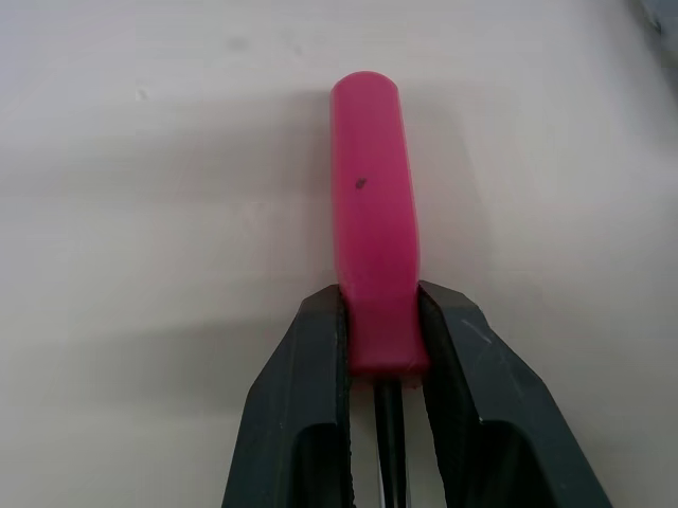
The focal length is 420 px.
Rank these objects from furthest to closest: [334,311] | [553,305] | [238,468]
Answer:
[553,305] > [334,311] > [238,468]

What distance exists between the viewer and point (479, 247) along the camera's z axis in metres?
0.107

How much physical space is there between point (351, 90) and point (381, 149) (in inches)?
0.83

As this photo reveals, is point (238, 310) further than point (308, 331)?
Yes

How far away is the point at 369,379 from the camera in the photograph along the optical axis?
83mm

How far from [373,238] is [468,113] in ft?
0.189

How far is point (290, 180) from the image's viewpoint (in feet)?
0.374

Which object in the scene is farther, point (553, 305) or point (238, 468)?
point (553, 305)

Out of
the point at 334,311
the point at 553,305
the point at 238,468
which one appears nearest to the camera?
the point at 238,468

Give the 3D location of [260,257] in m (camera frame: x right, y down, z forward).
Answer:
(-0.021, 0.002, 0.106)

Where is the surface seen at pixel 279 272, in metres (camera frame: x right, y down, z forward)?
(-0.016, 0.005, 0.105)

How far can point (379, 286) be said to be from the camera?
86mm

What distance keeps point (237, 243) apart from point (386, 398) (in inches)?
2.11

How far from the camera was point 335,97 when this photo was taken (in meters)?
0.112

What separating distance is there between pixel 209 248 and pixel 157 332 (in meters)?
0.024

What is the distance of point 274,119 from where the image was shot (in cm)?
12.1

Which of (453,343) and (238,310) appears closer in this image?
(453,343)

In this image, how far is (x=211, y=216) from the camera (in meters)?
0.110

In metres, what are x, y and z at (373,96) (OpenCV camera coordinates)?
(0.008, -0.041, 0.109)

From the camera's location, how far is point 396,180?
0.099 meters

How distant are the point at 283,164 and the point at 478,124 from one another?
0.189ft

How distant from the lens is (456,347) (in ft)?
0.223
